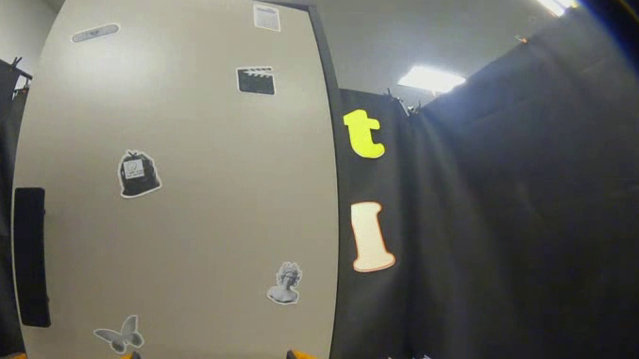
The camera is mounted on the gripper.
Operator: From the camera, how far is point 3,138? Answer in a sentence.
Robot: The camera is 0.534 meters from point 3,138.
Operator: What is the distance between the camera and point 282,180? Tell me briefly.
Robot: 0.319 meters, roughly.
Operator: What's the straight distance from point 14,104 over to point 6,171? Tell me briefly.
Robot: Estimated: 0.303 meters.
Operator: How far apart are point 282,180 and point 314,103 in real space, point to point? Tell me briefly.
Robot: Roughly 0.128 meters.
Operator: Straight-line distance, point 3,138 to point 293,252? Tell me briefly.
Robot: Around 0.964 meters.
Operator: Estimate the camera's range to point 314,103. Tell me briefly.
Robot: Somewhere near 0.373 meters.
